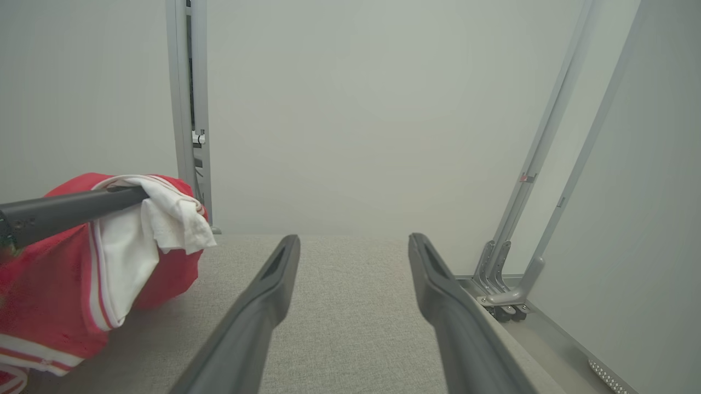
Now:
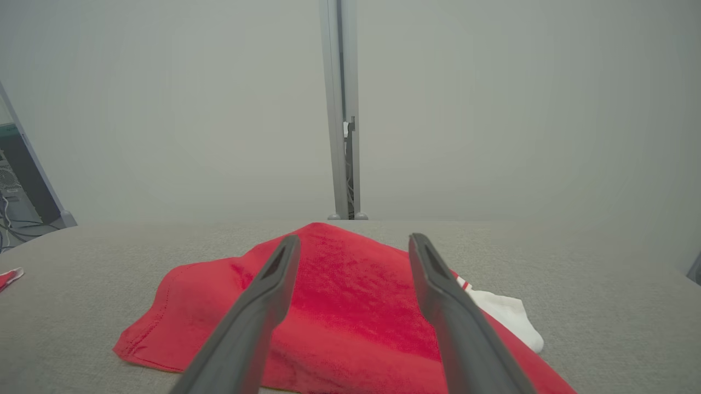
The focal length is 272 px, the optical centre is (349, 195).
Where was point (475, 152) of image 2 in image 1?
[319, 173]
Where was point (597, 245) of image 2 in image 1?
[387, 248]
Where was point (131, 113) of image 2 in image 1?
out of view
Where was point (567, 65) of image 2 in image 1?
[386, 110]
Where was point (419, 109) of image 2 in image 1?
[270, 131]
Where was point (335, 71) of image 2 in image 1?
[183, 83]
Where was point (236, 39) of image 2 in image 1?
[63, 31]
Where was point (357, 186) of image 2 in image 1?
[209, 200]
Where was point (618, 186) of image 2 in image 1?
[423, 203]
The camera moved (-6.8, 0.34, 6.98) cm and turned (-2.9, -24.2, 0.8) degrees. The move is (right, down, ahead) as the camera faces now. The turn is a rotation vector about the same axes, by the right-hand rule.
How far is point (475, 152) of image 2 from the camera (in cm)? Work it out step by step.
Match in image 1: (319, 173)
Lens distortion: small
With the camera's turn undone = (319, 173) rotated by (2.9, 24.2, -0.8) degrees = (437, 157)
Disparity in x = 437 - 475 = -38 px
Pixels from centre = 437 - 349 = 88 px
Depth = (focal length × move right - pixels from centre × move ahead) / disparity = (272 × (-6.8) - 88 × 6.98) / (-38) = (-1849.6 - 614.24) / (-38) = -2463.84 / (-38) = 64.8 cm
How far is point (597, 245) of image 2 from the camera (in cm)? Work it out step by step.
Match in image 1: (387, 248)
Lens distortion: too large to triangulate
Depth by eye ≈ 35.4 cm
